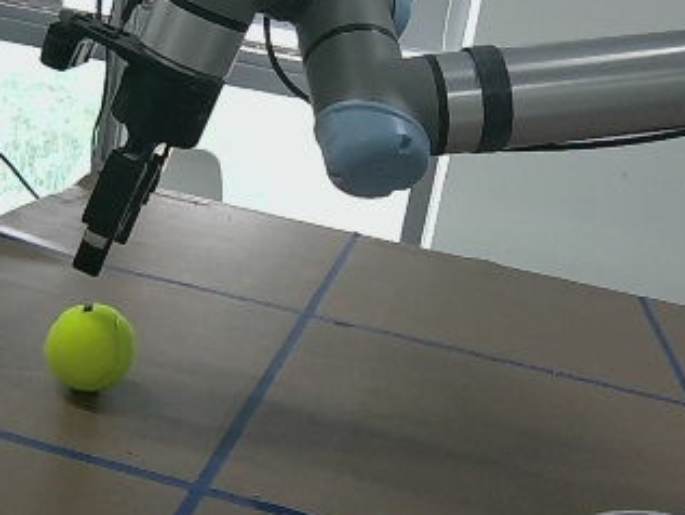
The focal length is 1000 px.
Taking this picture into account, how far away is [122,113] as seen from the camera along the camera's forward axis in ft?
2.363

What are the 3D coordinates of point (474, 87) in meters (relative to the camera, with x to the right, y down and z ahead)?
(0.090, -0.116, 0.688)

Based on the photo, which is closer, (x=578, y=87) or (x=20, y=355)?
(x=578, y=87)

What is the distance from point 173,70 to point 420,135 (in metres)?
0.178

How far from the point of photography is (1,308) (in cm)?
90.3

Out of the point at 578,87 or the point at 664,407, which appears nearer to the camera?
the point at 578,87

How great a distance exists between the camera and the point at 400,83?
2.240 feet

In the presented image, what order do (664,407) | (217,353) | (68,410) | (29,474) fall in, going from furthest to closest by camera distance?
(664,407) > (217,353) > (68,410) > (29,474)

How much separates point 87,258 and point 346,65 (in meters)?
0.238

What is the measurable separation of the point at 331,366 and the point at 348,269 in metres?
0.323

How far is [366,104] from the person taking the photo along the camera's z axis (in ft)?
2.207

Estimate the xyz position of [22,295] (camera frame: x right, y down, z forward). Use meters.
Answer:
(-0.304, 0.036, 0.943)

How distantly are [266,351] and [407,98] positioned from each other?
33.8 centimetres

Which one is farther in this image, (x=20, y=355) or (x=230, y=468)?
(x=20, y=355)

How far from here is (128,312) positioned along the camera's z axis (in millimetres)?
956

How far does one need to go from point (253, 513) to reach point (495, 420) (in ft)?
0.972

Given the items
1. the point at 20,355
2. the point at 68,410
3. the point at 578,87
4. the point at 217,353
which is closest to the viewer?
the point at 578,87

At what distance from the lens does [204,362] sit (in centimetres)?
88.0

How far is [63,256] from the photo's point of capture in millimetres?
1080

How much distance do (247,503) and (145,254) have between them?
1.697 ft

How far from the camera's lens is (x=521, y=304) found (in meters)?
1.247

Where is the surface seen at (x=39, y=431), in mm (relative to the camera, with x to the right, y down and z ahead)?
(-213, 122, 702)

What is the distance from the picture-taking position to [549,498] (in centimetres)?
76.9
